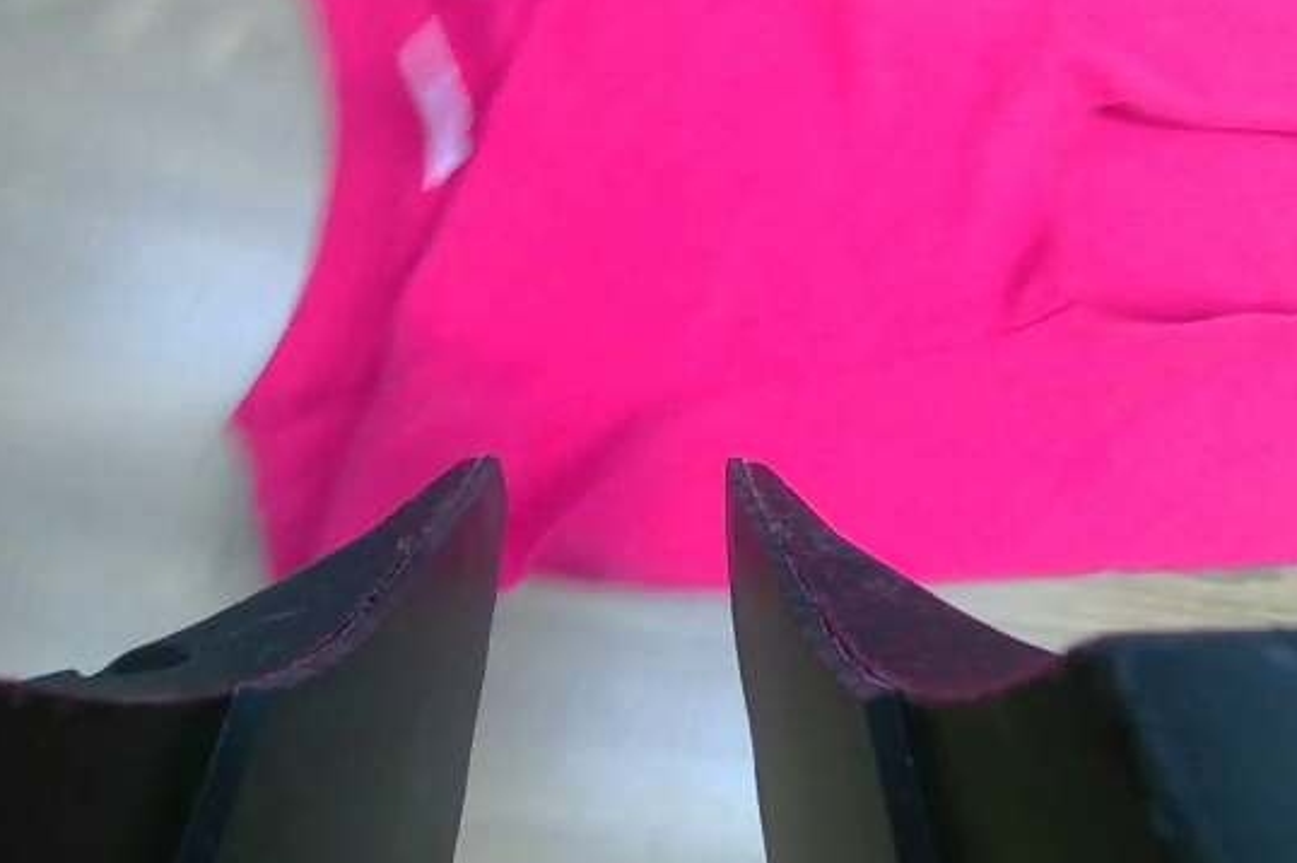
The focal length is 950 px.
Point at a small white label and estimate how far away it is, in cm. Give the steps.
Position in the image: (427, 61)
Opposite edges: (425, 24), (452, 173)
Size in the image = √((452 - 425)² + (173 - 24)²) = 151 px
Real size ≈ 4.1 cm
Depth = focal length · real size / size in the image = 950 · 4.1 / 151 = 25.8 cm
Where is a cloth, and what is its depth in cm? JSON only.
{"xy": [946, 167], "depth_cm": 29.9}
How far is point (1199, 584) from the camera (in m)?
0.340
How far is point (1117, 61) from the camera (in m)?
0.323
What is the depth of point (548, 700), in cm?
26.3
